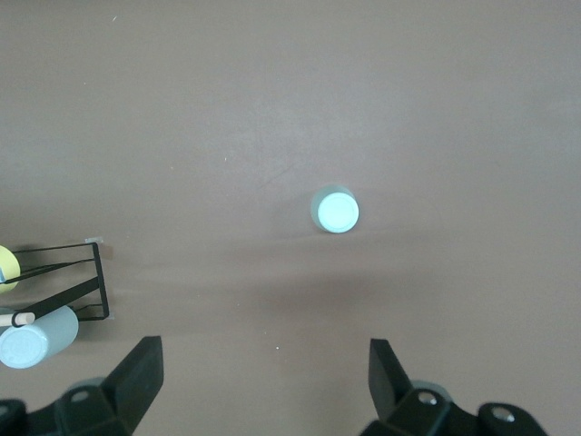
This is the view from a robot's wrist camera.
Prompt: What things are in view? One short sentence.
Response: Two pale blue cylindrical objects, a black rack, part of a yellow object and black gripper fingers are in view over a plain grey surface.

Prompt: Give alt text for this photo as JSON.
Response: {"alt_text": "View from a gripper camera of a grey surface with a pale blue round object near the middle and a black rack at the left edge."}

Prompt: Could you estimate how far pixel (x=281, y=138) is from the camera? [mm] Roughly is fine.
Response: The camera is separated from pixel (x=281, y=138) by 556 mm.

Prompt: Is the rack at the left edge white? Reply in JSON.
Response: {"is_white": false, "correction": "The rack at the left edge is black."}

Prompt: distance from camera to the mint cup at (x=336, y=210)? [mm] Roughly is fine.
Response: In camera coordinates, the mint cup at (x=336, y=210) has a depth of 481 mm.

Prompt: Tell me the distance from the viewpoint to pixel (x=299, y=90). [mm] Roughly is fine.
Response: The range from the camera to pixel (x=299, y=90) is 547 mm.

